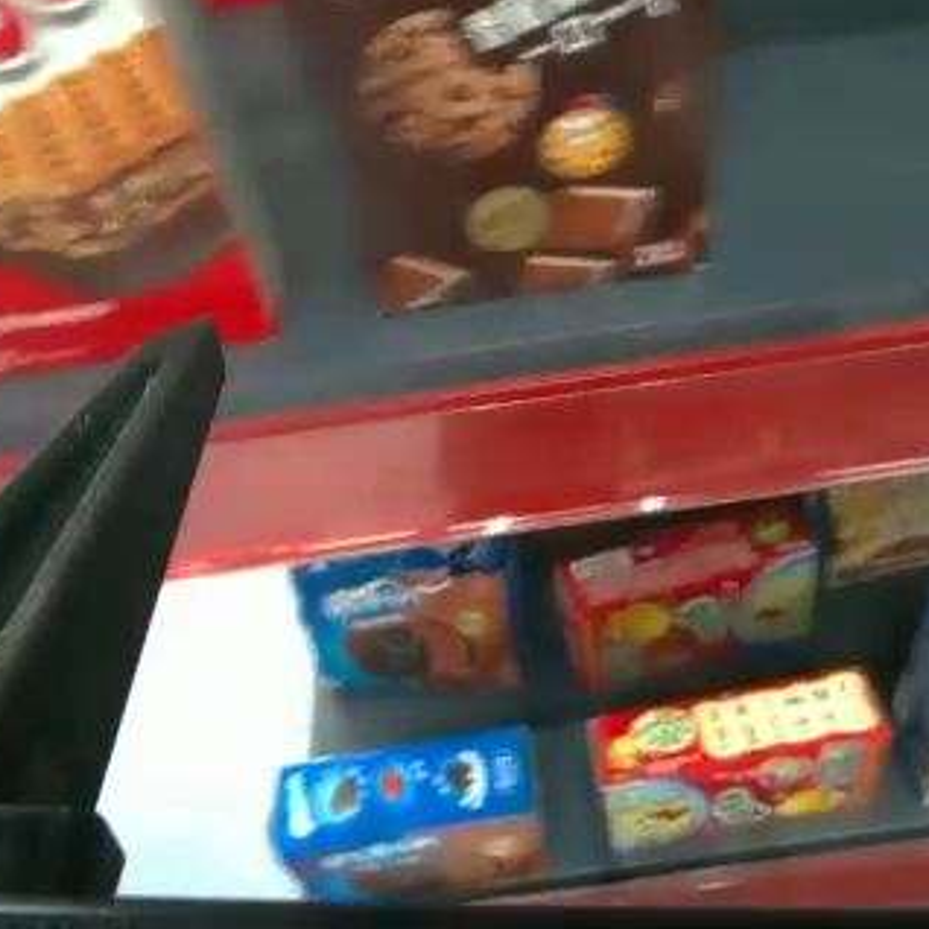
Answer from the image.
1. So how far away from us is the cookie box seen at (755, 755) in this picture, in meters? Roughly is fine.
0.49 m
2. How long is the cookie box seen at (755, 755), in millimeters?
153 mm
